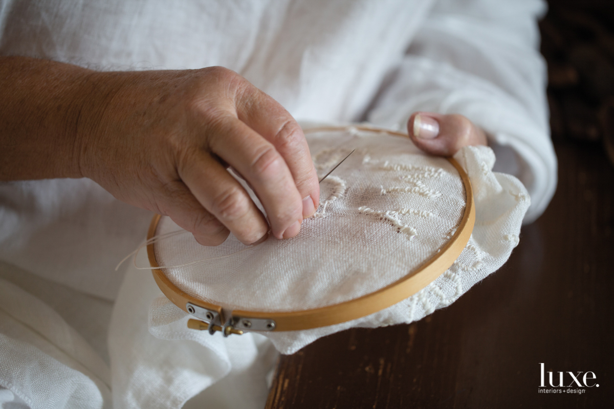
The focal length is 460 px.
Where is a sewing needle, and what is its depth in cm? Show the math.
Position in the image: (335, 166)
Endpoints: (318, 183), (355, 149)
Span in pixels = √((355 − 318)² + (183 − 149)²) = 50 px
Actual span ≈ 3.0 cm
Distance from the camera = focal length × actual span / span in pixels = 460 × 3.0 / 50 = 27.6 cm
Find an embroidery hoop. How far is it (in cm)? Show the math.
Position in the image: (328, 312)
Endpoints: (191, 314), (468, 239)
Span in pixels = √((468 − 191)² + (314 − 239)²) = 287 px
Actual span ≈ 13.0 cm
Distance from the camera = focal length × actual span / span in pixels = 460 × 13.0 / 287 = 20.8 cm
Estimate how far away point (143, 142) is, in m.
0.223
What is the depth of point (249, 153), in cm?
20.3
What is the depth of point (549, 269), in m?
0.334
